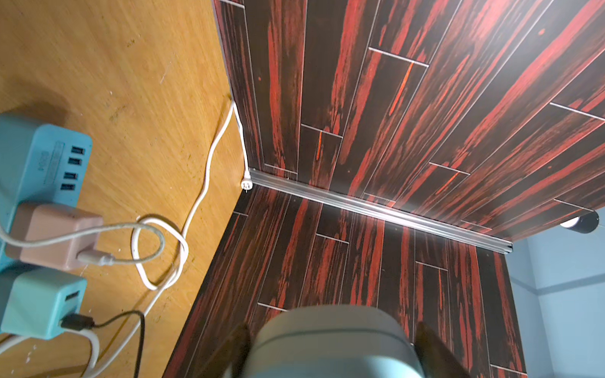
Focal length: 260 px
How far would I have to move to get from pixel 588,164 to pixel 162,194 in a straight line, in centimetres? 85.0 cm
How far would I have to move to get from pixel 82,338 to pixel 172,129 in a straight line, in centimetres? 27.8 cm
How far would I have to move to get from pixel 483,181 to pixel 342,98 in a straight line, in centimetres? 43.1 cm
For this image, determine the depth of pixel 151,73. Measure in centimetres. 34.7 cm
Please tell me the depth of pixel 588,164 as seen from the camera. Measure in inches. 19.8 in
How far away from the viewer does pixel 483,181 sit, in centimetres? 63.4 cm
